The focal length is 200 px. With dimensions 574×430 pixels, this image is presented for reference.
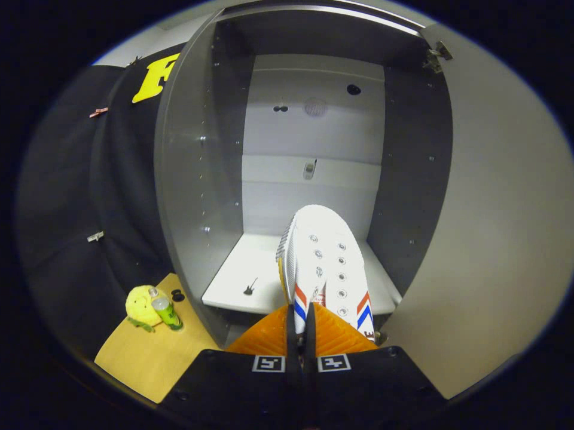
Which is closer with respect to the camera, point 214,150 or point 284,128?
point 214,150

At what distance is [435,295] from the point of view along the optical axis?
177 millimetres

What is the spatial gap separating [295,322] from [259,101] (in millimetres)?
514

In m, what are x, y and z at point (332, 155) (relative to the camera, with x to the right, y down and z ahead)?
(0.108, -0.168, 0.450)

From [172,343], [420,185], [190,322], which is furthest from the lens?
[190,322]

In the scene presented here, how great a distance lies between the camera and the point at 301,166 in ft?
1.533

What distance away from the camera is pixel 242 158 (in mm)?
469

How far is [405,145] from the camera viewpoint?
304 millimetres

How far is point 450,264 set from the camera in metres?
0.165

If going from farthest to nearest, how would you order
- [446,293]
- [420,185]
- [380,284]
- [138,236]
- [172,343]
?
[138,236], [172,343], [380,284], [420,185], [446,293]

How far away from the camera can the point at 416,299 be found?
0.215 metres

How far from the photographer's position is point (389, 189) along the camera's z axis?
387 mm

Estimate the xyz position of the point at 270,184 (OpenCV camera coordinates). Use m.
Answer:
(-0.042, -0.090, 0.490)

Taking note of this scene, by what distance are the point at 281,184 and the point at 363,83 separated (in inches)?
15.19

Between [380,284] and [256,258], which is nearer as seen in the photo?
[380,284]

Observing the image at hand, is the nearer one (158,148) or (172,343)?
(158,148)

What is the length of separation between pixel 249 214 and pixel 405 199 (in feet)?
1.265

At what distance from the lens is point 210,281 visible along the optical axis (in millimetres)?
311

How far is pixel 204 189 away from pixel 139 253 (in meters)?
0.717

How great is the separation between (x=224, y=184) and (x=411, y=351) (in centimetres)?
47.9

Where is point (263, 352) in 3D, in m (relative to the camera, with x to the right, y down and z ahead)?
(-0.013, 0.079, 0.074)

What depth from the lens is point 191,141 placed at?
0.221 m

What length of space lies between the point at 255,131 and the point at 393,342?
1.971 feet
